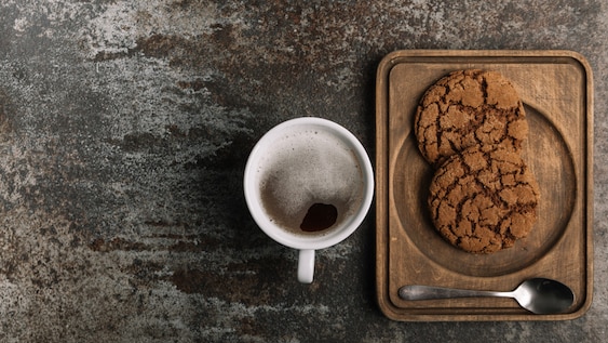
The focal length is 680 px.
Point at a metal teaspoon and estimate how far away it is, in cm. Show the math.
Pixel: (524, 295)
Edges: (399, 291), (573, 298)
Size in pixels = sqrt((573 - 399)^2 + (298 - 291)^2) = 174 px
Actual size ≈ 13.9 cm
Distance from the camera = focal length * actual size / size in pixels = 680 * 13.9 / 174 = 54.3 cm
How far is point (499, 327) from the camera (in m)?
0.558
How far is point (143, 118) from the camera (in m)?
0.561
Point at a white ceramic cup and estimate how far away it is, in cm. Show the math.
Pixel: (307, 182)
Edges: (300, 281), (313, 119)
Size in pixels = sqrt((313 - 300)^2 + (281 - 119)^2) = 163 px
Actual size ≈ 11.8 cm
Distance from the camera = focal length * actual size / size in pixels = 680 * 11.8 / 163 = 49.2 cm
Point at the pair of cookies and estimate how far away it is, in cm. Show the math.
Pixel: (477, 160)
Edges: (462, 71), (492, 251)
Size in pixels = sqrt((492 - 462)^2 + (251 - 71)^2) = 182 px
Actual size ≈ 14.2 cm
Distance from the camera = focal length * actual size / size in pixels = 680 * 14.2 / 182 = 53.1 cm
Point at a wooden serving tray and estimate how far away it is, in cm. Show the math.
Pixel: (540, 152)
Edges: (451, 318), (521, 52)
Size in pixels = sqrt((521 - 451)^2 + (318 - 52)^2) = 275 px
Actual size ≈ 21.9 cm
Distance from the camera = focal length * actual size / size in pixels = 680 * 21.9 / 275 = 54.2 cm
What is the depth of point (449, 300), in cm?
54.2
